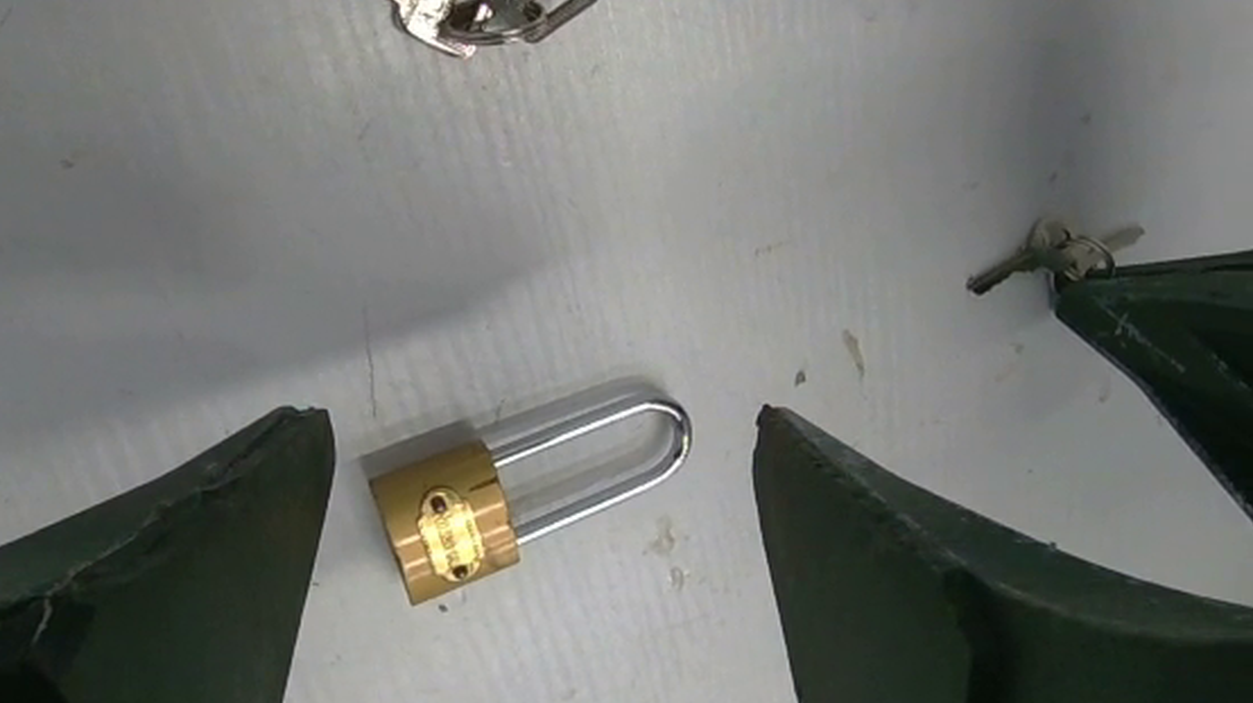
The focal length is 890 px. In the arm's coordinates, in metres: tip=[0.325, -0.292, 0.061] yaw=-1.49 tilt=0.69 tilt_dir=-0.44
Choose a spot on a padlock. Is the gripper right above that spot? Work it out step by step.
Padlock: at (453, 525)
Spot straight below the gripper: (464, 350)
Gap right in the picture ~ -0.007 m
Gap up in the picture ~ -0.035 m
Picture right, in the arm's axes = (cos(yaw), sin(yaw)) = (cos(-1.49), sin(-1.49)) = (0.081, -0.997)
Picture up, in the arm's axes = (-sin(yaw), cos(yaw)) = (0.997, 0.081)
Move = gap right * picture right + gap up * picture up = -0.007 * (0.081, -0.997) + (-0.035) * (0.997, 0.081) = (-0.035, 0.004) m
Target = tip + move = (0.325, -0.292) + (-0.035, 0.004) = (0.290, -0.288) m
Length of the move = sqrt((-0.035)**2 + 0.004**2) = 0.035 m
Lined up (within 0.02 m)? 0.035 >= 0.02, so no
